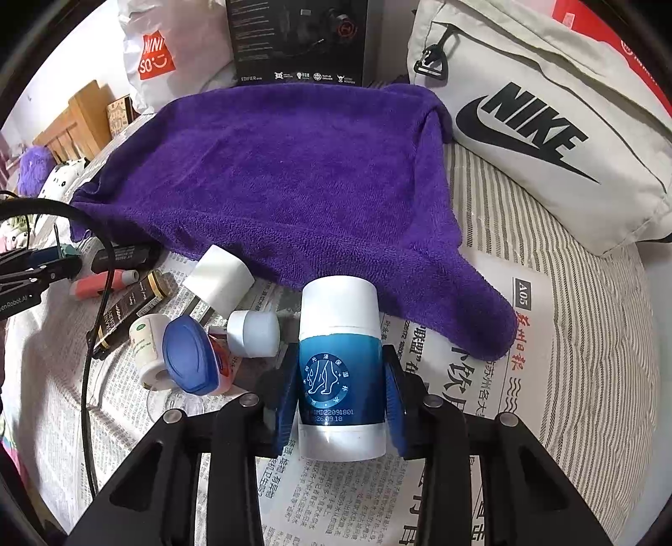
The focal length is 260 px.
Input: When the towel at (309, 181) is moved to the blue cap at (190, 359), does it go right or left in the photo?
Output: Left
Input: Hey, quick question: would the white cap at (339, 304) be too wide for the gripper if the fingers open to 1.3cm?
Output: Yes
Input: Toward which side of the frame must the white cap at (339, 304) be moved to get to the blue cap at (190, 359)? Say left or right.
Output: Left
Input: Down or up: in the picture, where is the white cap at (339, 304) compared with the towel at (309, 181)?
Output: Down
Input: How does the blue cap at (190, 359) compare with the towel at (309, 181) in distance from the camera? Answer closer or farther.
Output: Closer
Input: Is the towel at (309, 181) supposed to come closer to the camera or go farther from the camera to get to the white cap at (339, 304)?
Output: Closer
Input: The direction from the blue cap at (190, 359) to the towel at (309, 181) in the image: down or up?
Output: Up
